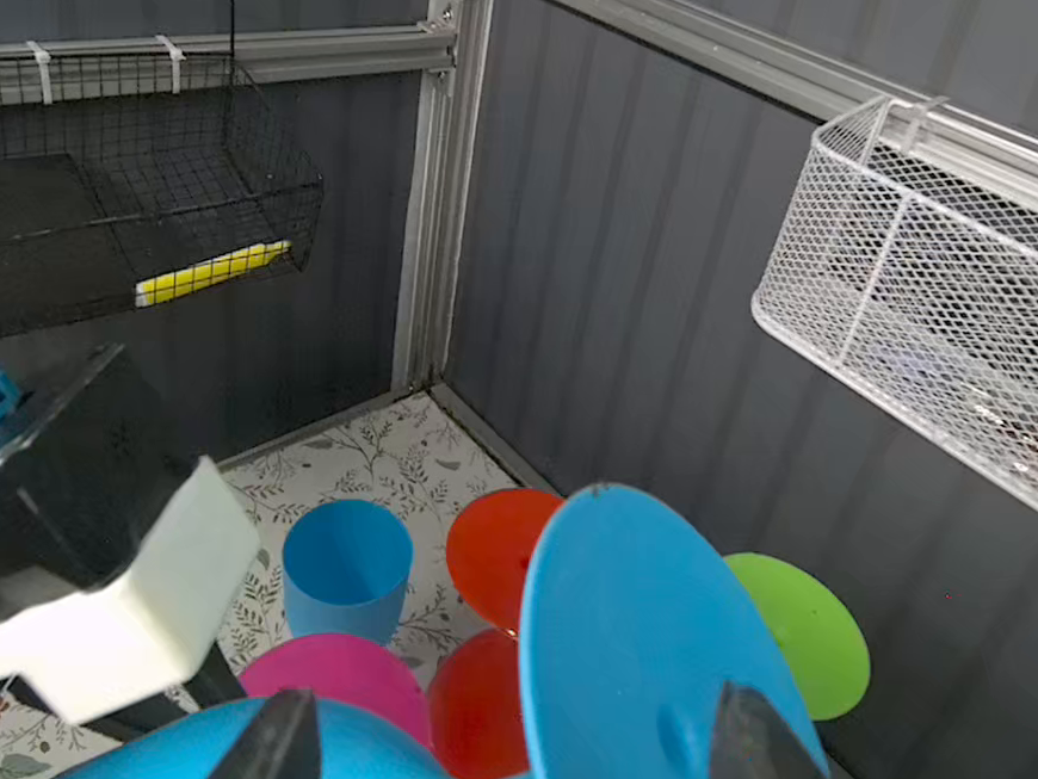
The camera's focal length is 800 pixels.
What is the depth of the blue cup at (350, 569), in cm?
53.3
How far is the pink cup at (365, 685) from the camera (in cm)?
29.3
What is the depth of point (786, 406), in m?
0.623
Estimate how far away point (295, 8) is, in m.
0.683
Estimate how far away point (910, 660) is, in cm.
58.7
